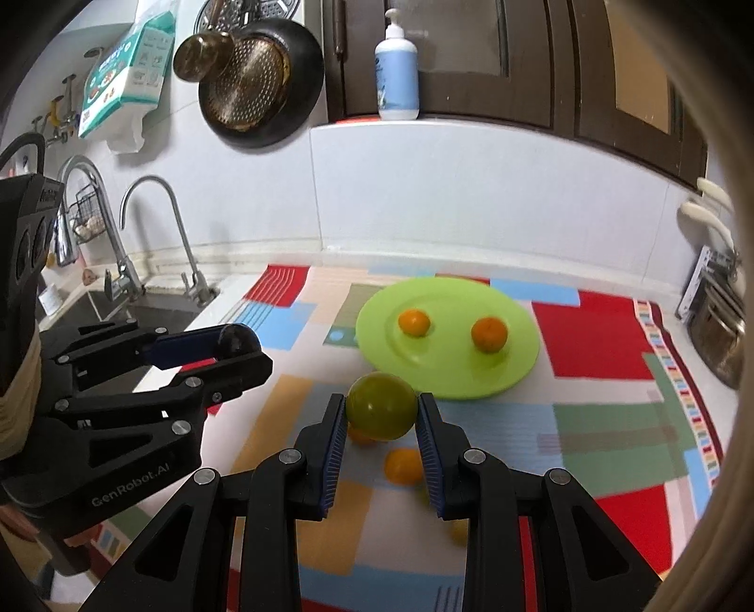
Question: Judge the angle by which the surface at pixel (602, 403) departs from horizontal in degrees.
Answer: 0 degrees

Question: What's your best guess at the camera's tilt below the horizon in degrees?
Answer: 35 degrees

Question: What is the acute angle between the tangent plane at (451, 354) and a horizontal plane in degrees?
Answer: 1 degree

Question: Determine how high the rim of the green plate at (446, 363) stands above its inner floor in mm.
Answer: 15 mm

